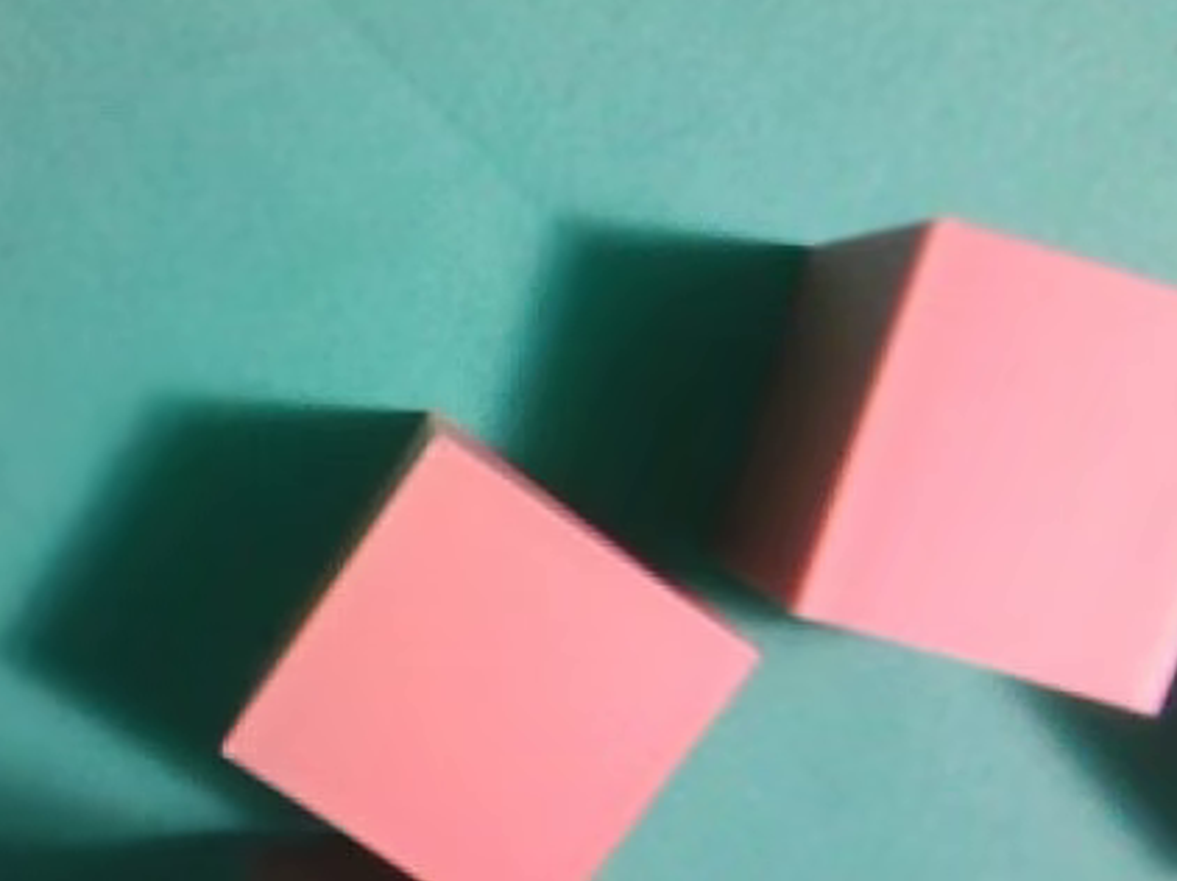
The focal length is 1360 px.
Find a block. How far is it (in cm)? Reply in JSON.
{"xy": [1016, 433], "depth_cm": 10.2}
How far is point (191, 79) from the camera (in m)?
0.126
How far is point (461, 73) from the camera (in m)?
0.126
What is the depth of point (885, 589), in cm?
10.5
